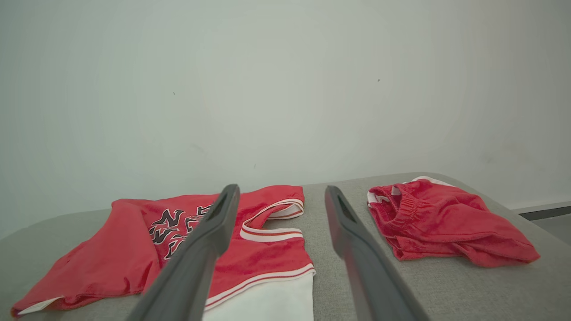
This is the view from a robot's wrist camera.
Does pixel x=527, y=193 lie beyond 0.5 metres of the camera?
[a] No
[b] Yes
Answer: [b] Yes
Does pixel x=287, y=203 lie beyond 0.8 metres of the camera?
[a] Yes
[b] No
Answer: [b] No
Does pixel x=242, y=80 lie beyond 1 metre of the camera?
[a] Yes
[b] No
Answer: [b] No
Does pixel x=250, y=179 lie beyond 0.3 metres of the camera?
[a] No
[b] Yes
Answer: [b] Yes
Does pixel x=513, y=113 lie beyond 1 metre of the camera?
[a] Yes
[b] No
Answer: [b] No
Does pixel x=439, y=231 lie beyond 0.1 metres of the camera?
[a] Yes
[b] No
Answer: [a] Yes
